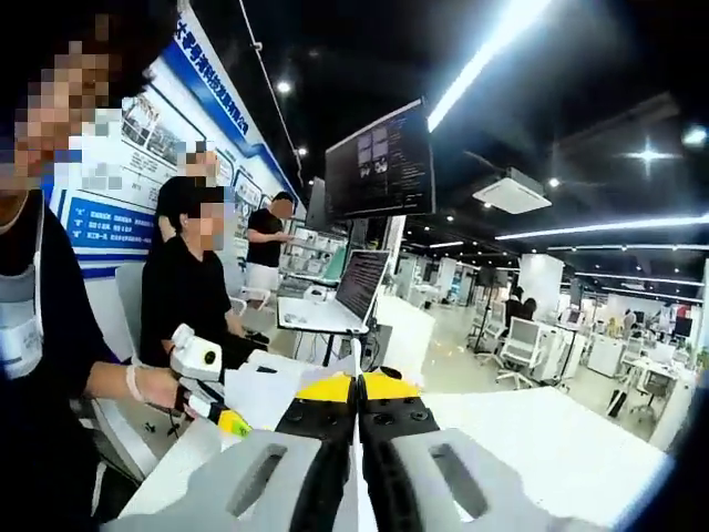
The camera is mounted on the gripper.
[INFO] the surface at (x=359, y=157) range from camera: 0.80 m
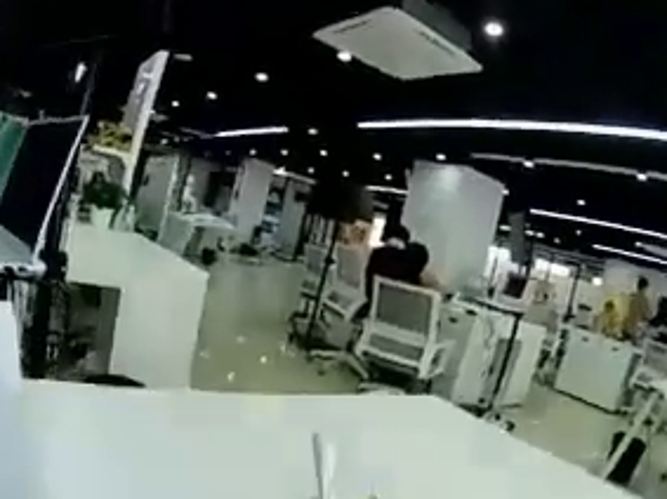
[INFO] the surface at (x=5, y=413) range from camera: 0.30 m
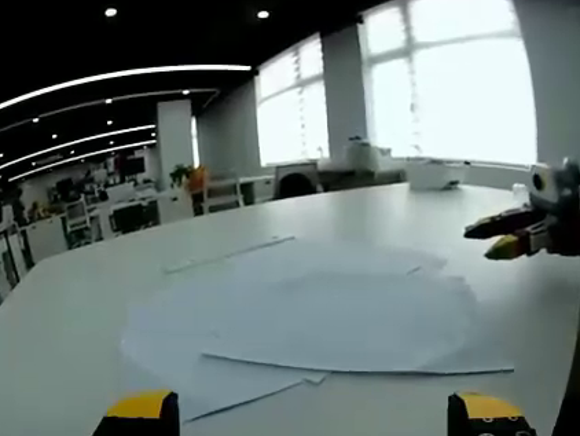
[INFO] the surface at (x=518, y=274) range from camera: 0.33 m
